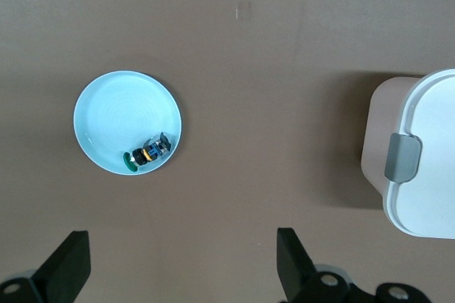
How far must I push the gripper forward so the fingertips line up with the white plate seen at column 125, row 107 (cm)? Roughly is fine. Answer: 39 centimeters
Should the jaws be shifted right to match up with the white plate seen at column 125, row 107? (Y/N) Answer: N
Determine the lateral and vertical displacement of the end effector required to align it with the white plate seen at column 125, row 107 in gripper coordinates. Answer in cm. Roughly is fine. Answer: left: 13 centimeters, up: 4 centimeters
